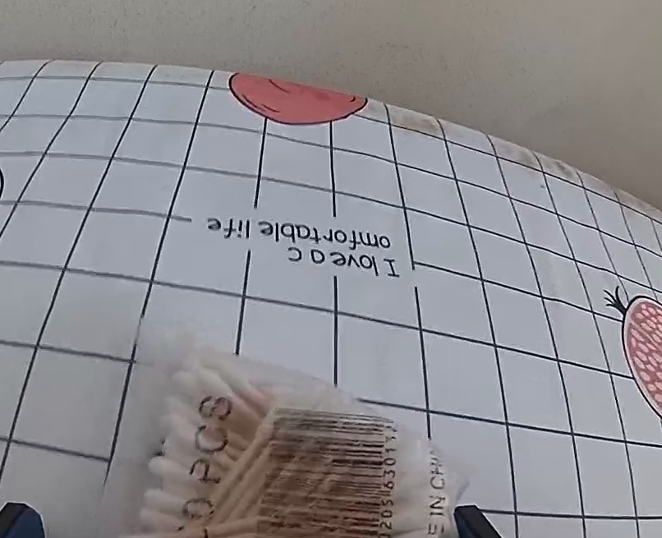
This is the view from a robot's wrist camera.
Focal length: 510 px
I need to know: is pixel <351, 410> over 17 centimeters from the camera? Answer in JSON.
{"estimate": false}
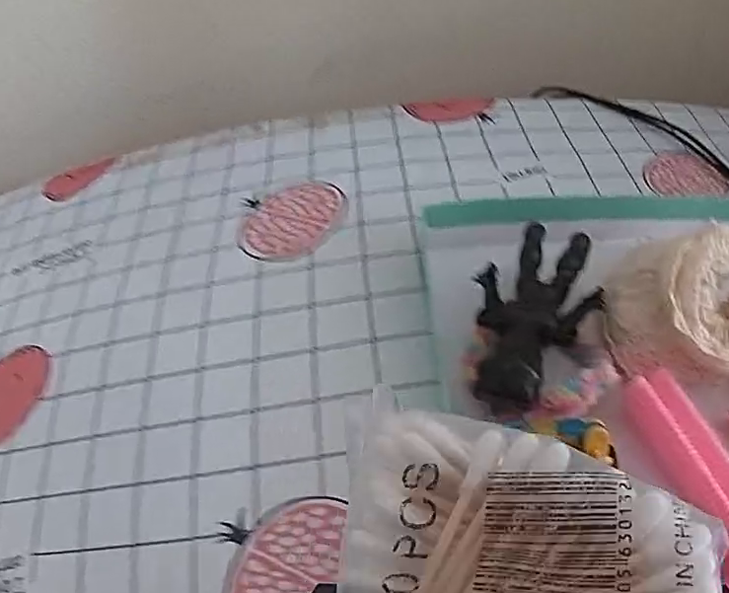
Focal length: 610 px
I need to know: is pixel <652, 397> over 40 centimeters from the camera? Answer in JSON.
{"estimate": false}
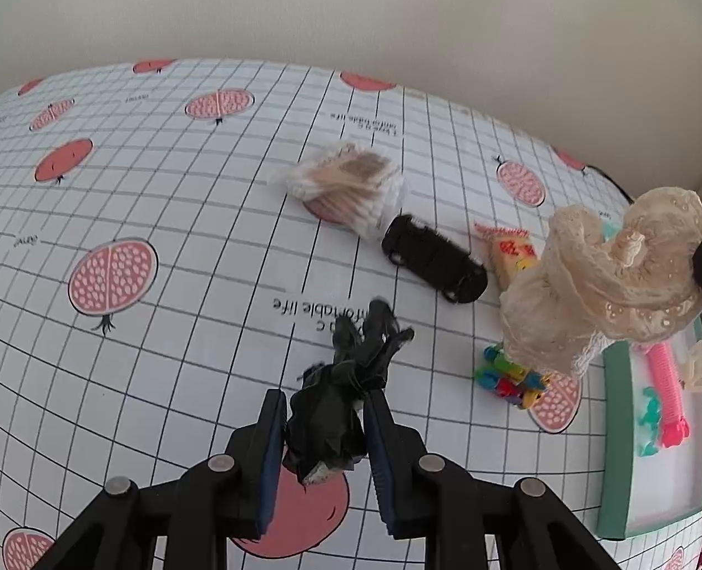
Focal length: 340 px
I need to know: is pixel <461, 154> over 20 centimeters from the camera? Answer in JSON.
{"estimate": true}
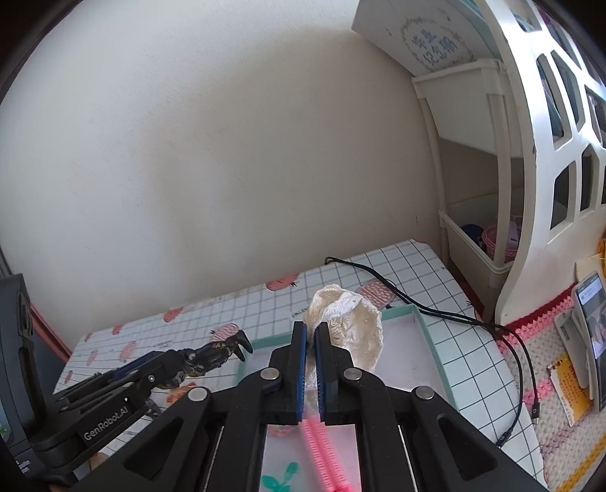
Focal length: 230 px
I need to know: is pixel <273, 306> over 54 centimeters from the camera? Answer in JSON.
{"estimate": false}
